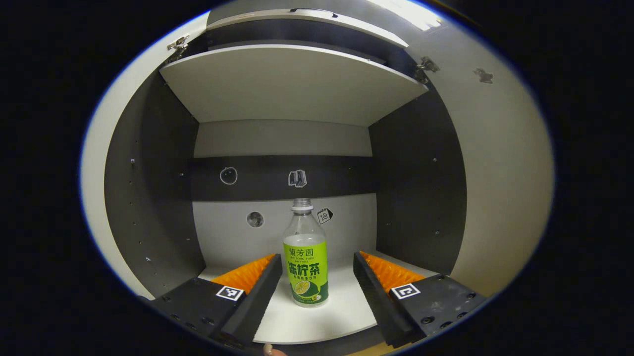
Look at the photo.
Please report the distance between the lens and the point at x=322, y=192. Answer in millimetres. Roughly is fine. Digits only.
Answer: 384
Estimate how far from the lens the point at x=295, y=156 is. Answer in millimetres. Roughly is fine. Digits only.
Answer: 373
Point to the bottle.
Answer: x=305, y=257
